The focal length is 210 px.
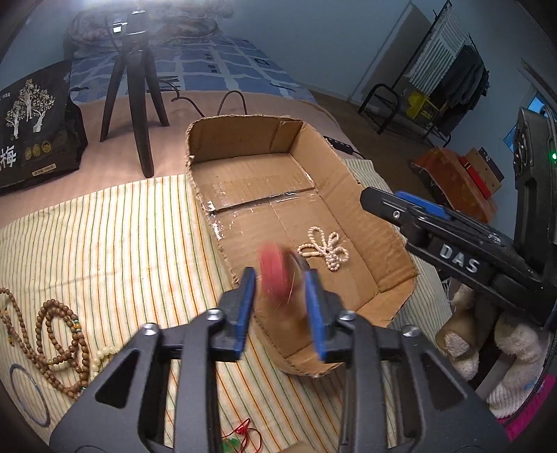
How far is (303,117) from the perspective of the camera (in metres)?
0.442

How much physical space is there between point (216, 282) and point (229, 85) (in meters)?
0.490

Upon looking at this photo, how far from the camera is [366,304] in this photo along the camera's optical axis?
213mm

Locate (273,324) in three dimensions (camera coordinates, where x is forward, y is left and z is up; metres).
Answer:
(0.171, 0.005, -0.091)

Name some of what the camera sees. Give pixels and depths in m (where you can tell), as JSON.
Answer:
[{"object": "red bracelet", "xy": [273, 275]}, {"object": "cardboard box", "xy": [352, 181], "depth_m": 0.248}, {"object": "striped cloth", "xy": [132, 244], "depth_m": 0.170}, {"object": "pearl necklace", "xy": [326, 249]}]

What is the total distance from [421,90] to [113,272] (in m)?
2.212

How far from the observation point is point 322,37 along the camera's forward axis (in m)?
1.167

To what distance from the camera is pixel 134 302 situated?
0.471 ft

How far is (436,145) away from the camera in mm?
2294

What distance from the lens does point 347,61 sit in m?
1.402

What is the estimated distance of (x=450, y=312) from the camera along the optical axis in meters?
0.279

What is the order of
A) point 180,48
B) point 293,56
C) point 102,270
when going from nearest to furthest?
1. point 102,270
2. point 180,48
3. point 293,56

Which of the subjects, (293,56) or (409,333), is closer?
(409,333)

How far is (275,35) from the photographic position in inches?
42.97

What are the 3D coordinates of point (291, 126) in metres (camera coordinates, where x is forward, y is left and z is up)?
(0.279, -0.018, 0.130)

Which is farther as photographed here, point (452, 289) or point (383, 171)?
point (383, 171)

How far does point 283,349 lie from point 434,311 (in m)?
0.267

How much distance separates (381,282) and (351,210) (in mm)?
97
